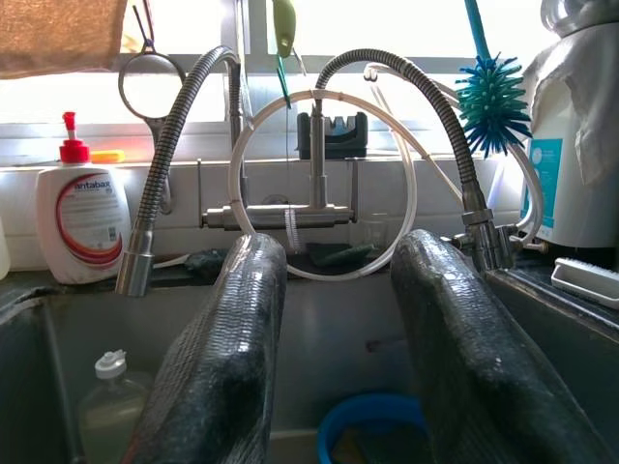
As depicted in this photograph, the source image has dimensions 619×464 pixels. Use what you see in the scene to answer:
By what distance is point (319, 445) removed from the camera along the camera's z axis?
42.9cm

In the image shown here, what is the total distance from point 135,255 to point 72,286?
19.8cm

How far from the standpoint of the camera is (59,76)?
0.435 meters

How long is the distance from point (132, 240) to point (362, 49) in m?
0.284

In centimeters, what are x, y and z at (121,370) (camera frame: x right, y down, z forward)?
(-19.4, 14.0, 38.5)

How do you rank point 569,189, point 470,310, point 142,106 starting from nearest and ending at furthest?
point 470,310
point 569,189
point 142,106

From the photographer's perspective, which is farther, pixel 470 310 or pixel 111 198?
pixel 111 198

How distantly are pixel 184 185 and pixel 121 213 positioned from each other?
3.13 inches

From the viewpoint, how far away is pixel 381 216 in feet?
1.625

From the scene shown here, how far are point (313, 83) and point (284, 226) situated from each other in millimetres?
169

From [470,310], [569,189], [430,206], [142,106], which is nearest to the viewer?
[470,310]

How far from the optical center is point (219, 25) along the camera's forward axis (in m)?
0.500

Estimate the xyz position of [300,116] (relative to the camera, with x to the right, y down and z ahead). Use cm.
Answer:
(-1.5, -14.1, 46.7)

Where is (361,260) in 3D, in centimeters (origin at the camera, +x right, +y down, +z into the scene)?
(5.9, 3.5, 46.8)

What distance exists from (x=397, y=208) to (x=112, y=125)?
39.2 cm

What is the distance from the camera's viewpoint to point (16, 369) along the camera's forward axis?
369mm

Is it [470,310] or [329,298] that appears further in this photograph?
[329,298]

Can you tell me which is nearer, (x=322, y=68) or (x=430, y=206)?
(x=322, y=68)

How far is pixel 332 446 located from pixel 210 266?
254 mm

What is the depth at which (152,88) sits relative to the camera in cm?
45.5

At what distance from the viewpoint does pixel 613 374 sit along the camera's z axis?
11.67 inches

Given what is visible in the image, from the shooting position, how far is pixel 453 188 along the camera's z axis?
44.6 cm

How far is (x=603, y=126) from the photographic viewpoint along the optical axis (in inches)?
14.52
